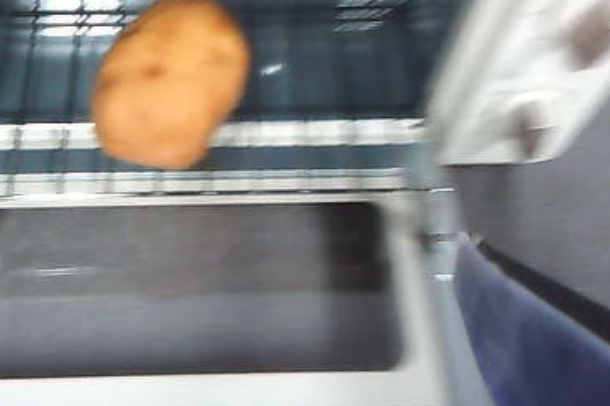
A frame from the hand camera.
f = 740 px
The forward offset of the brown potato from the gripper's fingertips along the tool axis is 7.2 inches.
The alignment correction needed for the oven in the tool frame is 2.2 inches to the left and 6.4 inches down.
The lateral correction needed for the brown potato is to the left.
